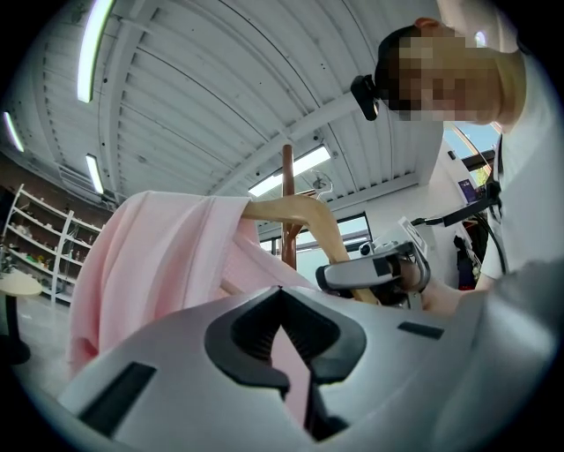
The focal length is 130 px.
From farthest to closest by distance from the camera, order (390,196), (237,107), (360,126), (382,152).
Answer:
(390,196) > (382,152) > (360,126) > (237,107)

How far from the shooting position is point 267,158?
1.599 meters

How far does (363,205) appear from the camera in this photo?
2.750m

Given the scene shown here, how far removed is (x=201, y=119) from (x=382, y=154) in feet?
8.410

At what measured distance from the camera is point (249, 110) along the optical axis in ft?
3.845

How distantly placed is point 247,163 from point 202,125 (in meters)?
0.763

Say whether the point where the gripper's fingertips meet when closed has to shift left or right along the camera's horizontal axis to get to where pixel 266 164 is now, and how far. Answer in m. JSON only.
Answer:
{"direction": "left", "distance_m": 0.277}

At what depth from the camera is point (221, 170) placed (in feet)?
6.515

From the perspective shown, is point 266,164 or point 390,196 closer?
point 266,164

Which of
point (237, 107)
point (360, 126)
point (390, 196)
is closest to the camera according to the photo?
point (237, 107)

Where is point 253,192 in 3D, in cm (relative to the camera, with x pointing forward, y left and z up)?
(197.5, 46.6, 48.2)

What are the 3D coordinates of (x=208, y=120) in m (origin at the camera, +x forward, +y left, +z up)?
(1.203, 0.882, 1.215)

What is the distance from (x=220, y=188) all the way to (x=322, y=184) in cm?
162.1

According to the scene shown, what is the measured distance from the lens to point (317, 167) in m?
2.032

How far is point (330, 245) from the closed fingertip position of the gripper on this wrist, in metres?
0.063

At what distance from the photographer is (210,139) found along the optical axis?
1.455 m

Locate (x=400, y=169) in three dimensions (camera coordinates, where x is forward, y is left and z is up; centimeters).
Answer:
(191.9, -217.1, 103.5)

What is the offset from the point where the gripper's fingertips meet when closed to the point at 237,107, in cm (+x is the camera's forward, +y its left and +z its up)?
(100.8, 50.6, 131.1)

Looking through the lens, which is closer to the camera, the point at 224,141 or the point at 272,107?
the point at 272,107

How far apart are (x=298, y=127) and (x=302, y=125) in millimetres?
61

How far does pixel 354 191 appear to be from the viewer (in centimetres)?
265.3

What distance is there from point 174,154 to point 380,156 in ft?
10.445

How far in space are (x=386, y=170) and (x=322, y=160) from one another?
1565 mm

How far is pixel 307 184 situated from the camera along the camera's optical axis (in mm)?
2473

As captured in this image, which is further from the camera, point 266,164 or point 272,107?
point 266,164

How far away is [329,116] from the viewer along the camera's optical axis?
109.1 centimetres
